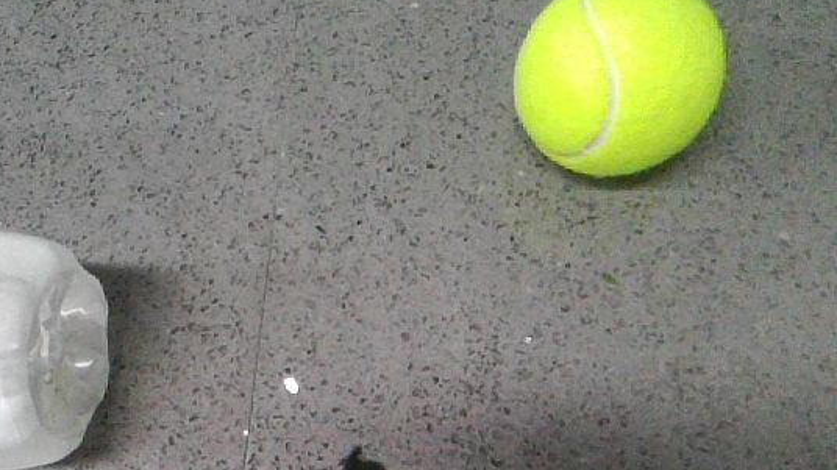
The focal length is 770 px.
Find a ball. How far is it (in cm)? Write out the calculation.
Location: (620, 71)
Edges: (530, 28), (707, 116)
Apparent span = sqrt((707 - 530)**2 + (116 - 28)**2) = 198 px
Actual span ~ 6.4 cm
Depth = focal length * actual span / apparent span = 770 * 6.4 / 198 = 24.9 cm
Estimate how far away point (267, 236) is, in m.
0.290
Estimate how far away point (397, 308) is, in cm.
27.3
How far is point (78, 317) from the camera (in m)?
0.238
